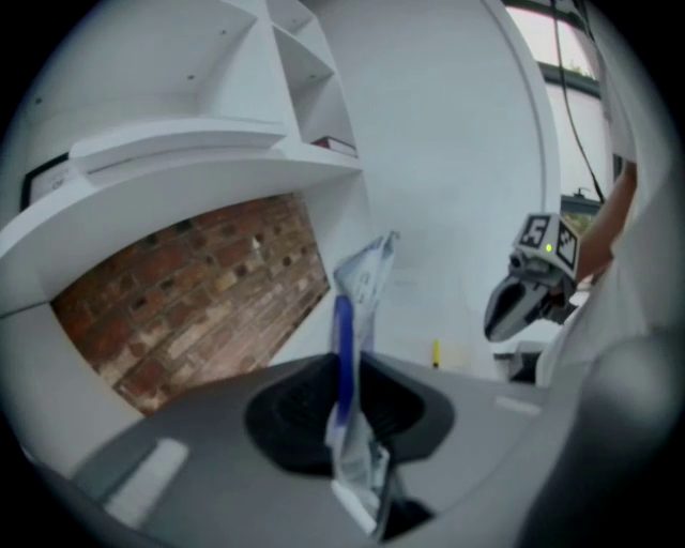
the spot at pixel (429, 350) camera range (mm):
434
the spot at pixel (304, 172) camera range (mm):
283
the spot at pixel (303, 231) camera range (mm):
644
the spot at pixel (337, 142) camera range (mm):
293
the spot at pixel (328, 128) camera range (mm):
377
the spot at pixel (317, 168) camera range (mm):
275
